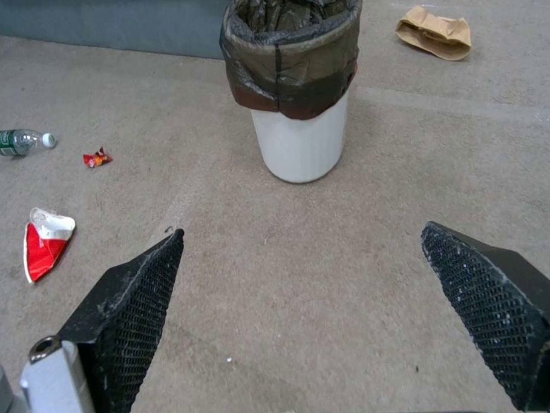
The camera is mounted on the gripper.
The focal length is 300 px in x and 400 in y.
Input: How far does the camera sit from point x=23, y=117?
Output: 0.961 metres
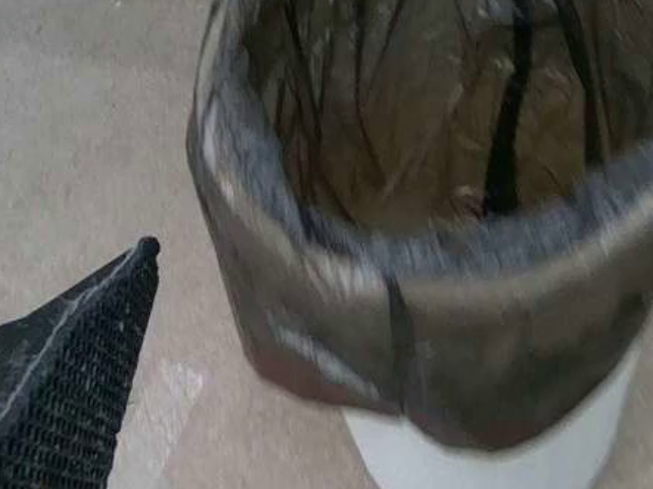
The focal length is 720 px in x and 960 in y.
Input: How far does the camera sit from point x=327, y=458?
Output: 0.520 metres
